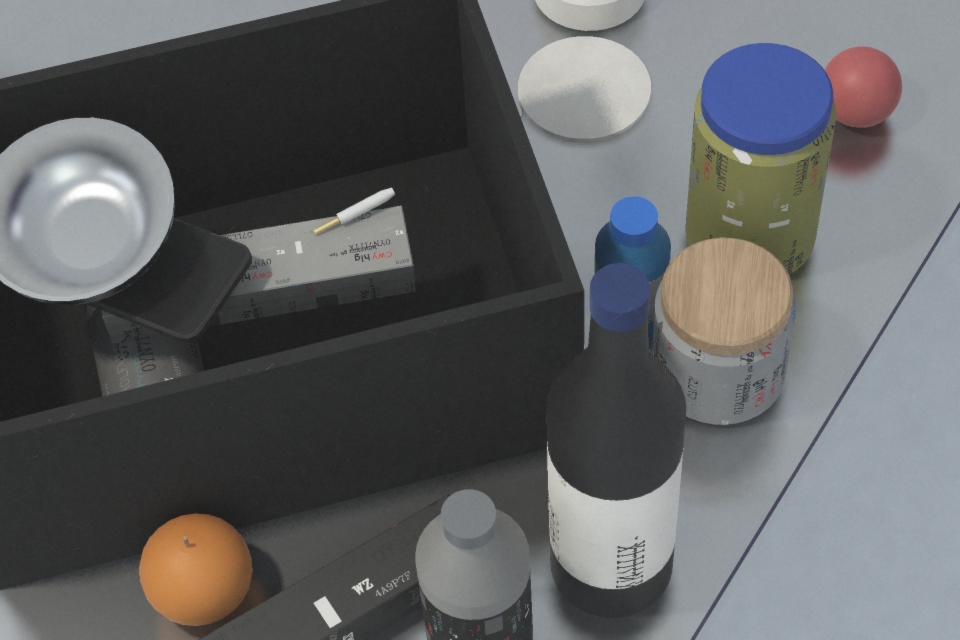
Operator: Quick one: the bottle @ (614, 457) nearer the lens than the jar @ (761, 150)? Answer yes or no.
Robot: yes
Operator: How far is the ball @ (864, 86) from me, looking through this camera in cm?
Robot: 138 centimetres
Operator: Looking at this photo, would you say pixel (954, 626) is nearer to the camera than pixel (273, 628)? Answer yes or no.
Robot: no
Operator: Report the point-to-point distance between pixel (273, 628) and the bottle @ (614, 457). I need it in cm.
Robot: 26 centimetres
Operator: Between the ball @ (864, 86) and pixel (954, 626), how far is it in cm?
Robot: 81 centimetres
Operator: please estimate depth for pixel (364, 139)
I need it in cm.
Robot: 139 centimetres
